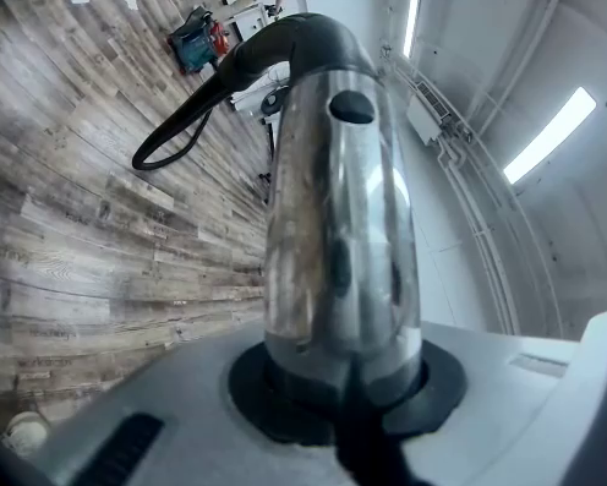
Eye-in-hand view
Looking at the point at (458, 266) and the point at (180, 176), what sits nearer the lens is the point at (180, 176).
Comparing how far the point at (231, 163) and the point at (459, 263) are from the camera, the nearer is the point at (231, 163).
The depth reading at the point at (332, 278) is 0.06 meters.
